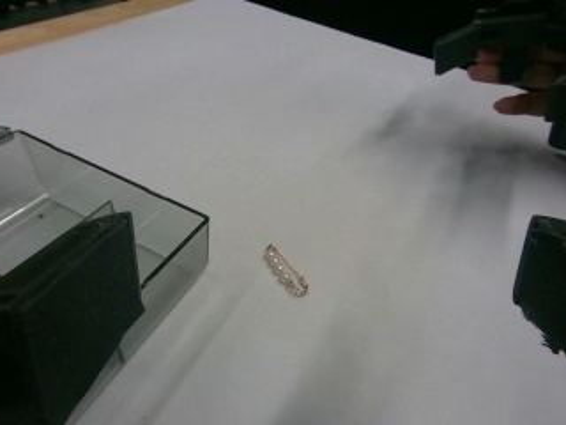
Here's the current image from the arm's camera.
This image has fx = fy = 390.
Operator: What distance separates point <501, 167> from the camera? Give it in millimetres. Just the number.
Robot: 332
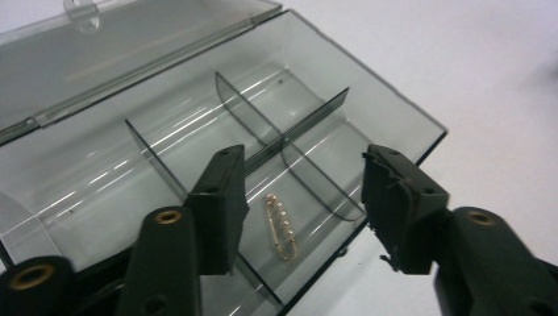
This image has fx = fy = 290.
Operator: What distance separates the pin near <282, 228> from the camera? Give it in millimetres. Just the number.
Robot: 159
